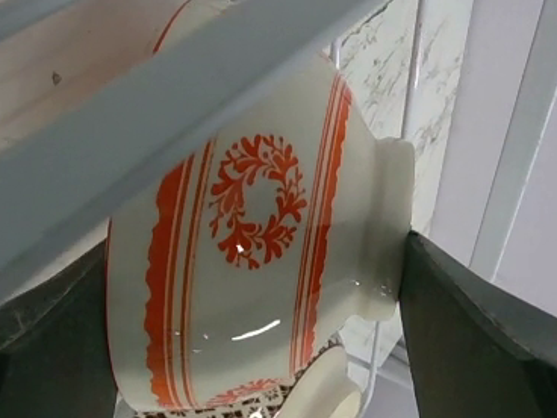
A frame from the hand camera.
The spot at pixel column 146, row 393 lies at roughly 12.1 centimeters from the camera.
From where the picture was taken, the spot at pixel column 479, row 329 is about 8.9 centimeters away.
The camera is separated from the spot at pixel column 370, row 112 by 37.1 centimeters.
Measured in 3D, the distance from the spot at pixel column 376, row 280 to the spot at pixel column 501, row 28 is 38.6 centimeters.
